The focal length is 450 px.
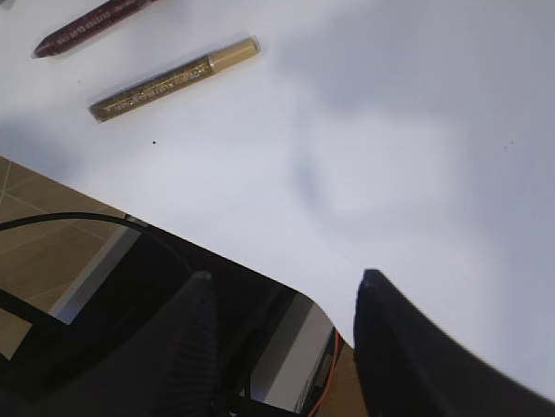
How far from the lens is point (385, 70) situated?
0.293 metres

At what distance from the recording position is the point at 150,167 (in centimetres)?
34.2

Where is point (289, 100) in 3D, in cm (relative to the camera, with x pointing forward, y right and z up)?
(31.0, 0.8, 7.4)

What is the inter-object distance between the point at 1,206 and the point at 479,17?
4.712 feet

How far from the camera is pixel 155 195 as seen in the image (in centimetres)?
34.5

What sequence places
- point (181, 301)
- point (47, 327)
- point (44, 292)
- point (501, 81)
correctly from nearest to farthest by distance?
1. point (181, 301)
2. point (501, 81)
3. point (47, 327)
4. point (44, 292)

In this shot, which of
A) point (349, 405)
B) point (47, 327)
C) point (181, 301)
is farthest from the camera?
point (349, 405)

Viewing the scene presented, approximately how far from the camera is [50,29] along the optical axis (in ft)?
1.107

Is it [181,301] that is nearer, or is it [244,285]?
[181,301]

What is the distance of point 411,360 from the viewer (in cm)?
7.8

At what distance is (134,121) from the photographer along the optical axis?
1.107 feet

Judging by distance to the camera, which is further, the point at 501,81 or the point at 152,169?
the point at 152,169

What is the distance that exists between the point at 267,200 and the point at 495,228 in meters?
0.154

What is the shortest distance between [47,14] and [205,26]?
12.3 centimetres

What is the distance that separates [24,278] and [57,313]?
85.3 centimetres

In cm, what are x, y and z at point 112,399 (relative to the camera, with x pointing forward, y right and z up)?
(6.8, -2.4, -2.8)

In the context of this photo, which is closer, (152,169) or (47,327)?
(152,169)

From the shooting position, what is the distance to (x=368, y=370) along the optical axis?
0.107m

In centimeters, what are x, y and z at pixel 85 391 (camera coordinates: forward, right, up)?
(7.1, -2.9, -2.7)

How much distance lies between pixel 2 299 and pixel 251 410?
0.339m

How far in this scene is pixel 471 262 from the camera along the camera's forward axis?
11.98 inches

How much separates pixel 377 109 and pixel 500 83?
76 mm

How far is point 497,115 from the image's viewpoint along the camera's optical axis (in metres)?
0.284
